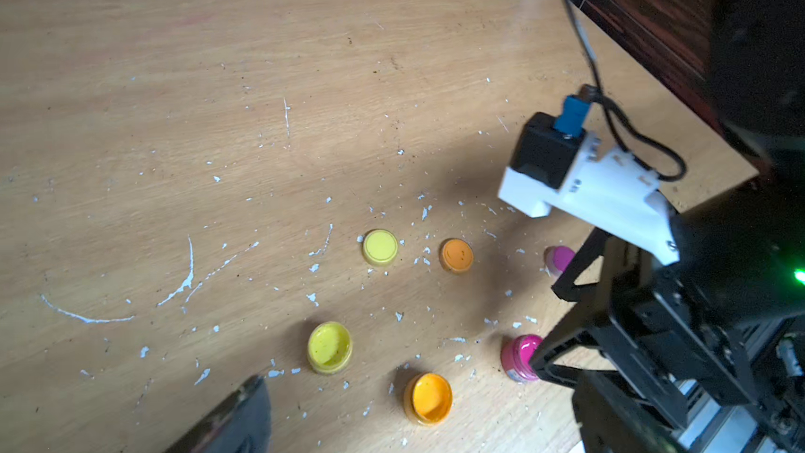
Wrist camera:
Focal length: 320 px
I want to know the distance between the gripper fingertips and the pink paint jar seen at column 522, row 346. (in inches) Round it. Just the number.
8
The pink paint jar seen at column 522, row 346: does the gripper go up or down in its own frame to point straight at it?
down
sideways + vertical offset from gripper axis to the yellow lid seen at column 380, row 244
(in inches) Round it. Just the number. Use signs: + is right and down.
[-1, 3]
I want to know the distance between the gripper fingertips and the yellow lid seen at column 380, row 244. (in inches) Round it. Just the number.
8
